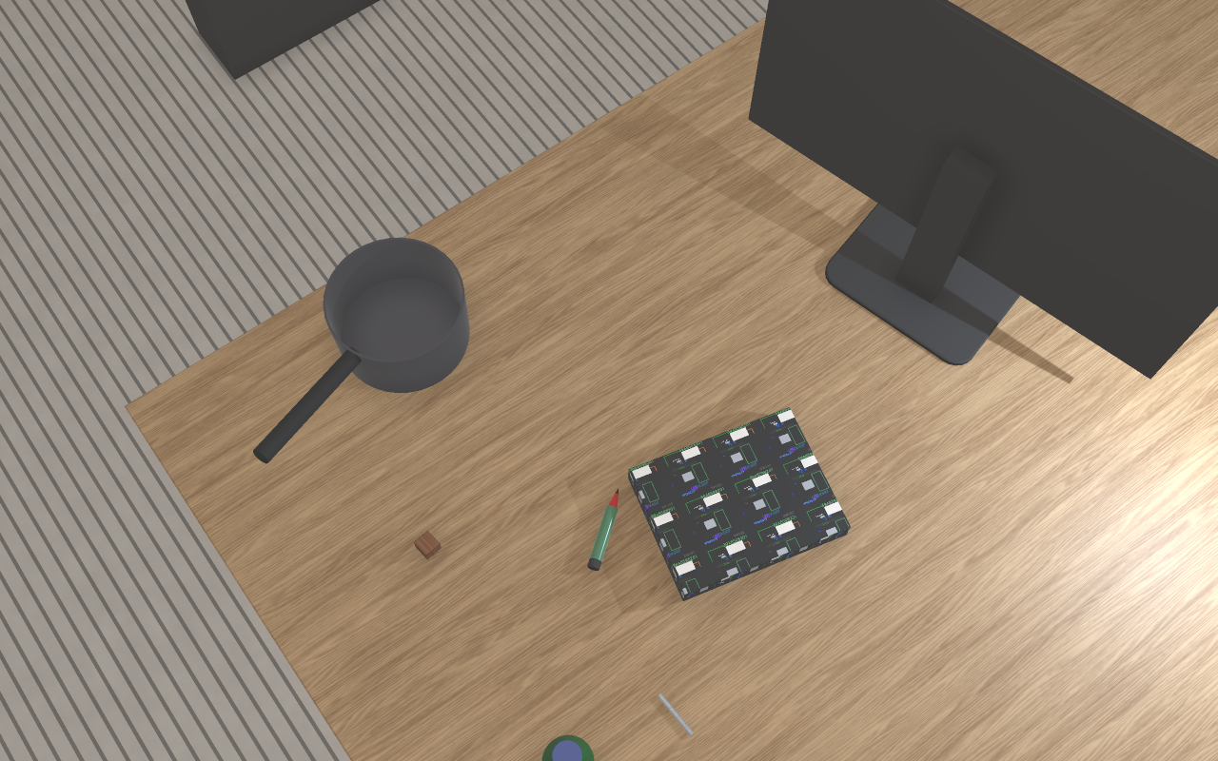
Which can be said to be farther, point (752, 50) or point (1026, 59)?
point (752, 50)

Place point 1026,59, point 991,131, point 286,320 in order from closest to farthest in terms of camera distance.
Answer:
1. point 1026,59
2. point 991,131
3. point 286,320

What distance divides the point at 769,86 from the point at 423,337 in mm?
530

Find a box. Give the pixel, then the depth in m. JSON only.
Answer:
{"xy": [737, 503], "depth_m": 1.533}

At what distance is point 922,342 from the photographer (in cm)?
164.8

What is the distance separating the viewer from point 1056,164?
136.7cm

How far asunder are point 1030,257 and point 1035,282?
43 mm

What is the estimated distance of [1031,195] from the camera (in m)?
1.429

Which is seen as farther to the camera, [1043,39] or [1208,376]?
[1043,39]

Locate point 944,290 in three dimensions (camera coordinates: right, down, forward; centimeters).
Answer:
(43.1, -11.5, 167.9)

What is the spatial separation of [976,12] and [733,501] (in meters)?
0.847

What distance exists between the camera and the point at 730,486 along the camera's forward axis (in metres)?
1.542

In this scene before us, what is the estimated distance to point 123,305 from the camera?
2.572 metres

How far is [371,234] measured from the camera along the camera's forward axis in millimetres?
2643

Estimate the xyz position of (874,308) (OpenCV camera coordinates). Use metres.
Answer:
(0.339, -0.092, 1.667)

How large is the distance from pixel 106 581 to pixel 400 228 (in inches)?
34.53

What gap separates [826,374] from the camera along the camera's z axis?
1.639m

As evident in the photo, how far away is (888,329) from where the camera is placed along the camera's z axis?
5.466 ft
